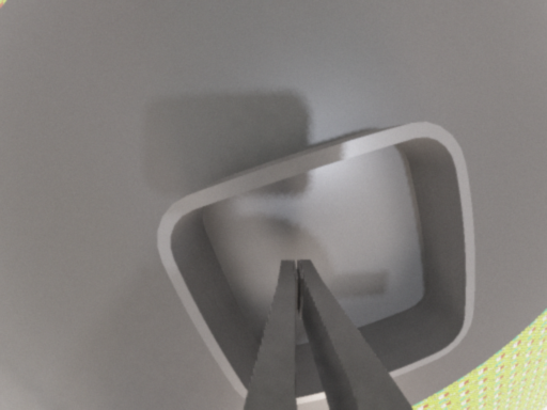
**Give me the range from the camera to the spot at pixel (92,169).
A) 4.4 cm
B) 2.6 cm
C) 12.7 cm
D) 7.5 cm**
C

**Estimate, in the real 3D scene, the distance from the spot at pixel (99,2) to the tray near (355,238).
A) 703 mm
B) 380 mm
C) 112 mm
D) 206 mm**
D

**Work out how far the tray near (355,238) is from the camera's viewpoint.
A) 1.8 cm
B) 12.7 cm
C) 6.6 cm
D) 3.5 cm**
B

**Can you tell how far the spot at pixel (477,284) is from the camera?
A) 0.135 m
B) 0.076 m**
A

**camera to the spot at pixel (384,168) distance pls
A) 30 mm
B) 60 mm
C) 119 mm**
C

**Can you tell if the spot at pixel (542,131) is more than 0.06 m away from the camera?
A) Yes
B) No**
A

